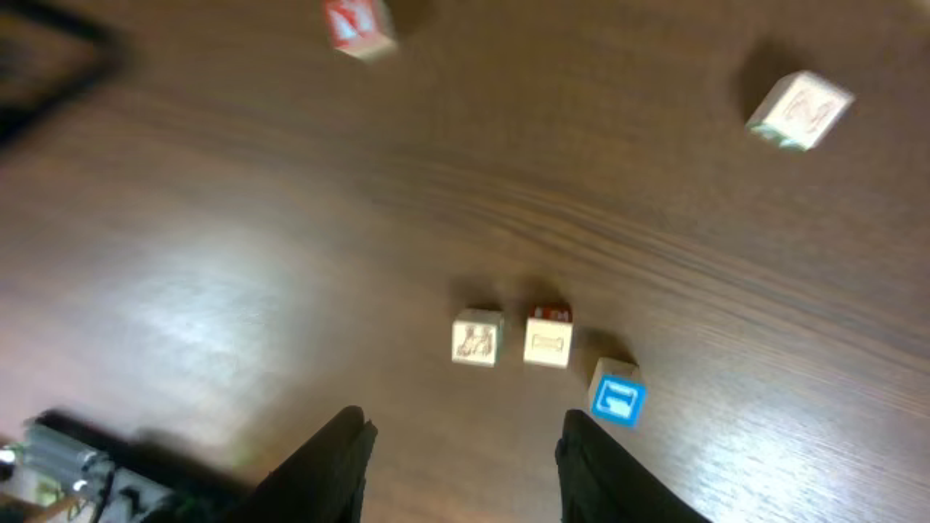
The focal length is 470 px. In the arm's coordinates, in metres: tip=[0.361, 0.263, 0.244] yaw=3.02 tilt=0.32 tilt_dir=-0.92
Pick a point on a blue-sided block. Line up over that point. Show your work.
Blue-sided block: at (621, 392)
Going straight down, the gripper lands at: (542, 242)
Gap right in the picture: about 0.058 m
Gap up in the picture: about -0.093 m
Picture right, in the arm's axes = (cos(yaw), sin(yaw)) = (cos(3.02), sin(3.02)) = (-0.993, 0.121)
Picture up, in the arm's axes = (-sin(yaw), cos(yaw)) = (-0.121, -0.993)
Move = gap right * picture right + gap up * picture up = 0.058 * (-0.993, 0.121) + (-0.093) * (-0.121, -0.993) = (-0.046, 0.099) m
New position = tip + move = (0.361, 0.263) + (-0.046, 0.099) = (0.315, 0.362) m
Distance to move = sqrt((-0.046)^2 + 0.099^2) = 0.109 m
Already lined up (within 0.02 m)? 0.109 >= 0.02, so no
